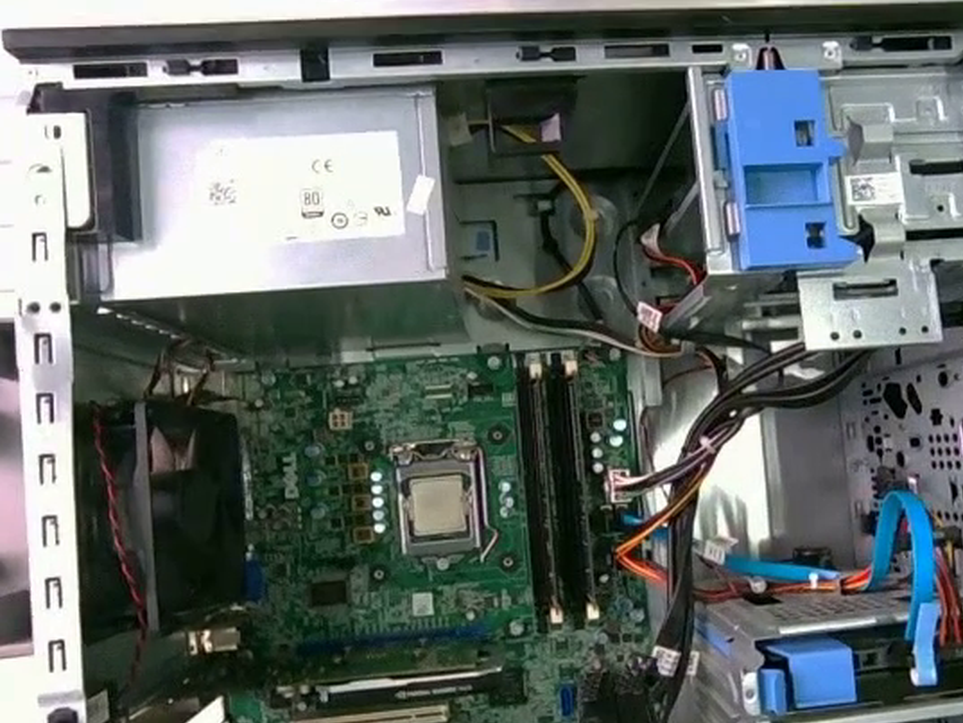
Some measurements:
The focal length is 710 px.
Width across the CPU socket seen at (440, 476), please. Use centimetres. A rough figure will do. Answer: roughly 5 cm
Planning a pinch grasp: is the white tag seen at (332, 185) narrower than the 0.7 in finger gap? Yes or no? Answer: no
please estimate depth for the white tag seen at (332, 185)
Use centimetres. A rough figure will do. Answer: Around 28 cm.
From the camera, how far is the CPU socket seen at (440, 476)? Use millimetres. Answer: The camera is 414 mm from the CPU socket seen at (440, 476).
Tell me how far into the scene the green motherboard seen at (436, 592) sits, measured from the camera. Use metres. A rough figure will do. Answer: About 0.41 m from the camera.
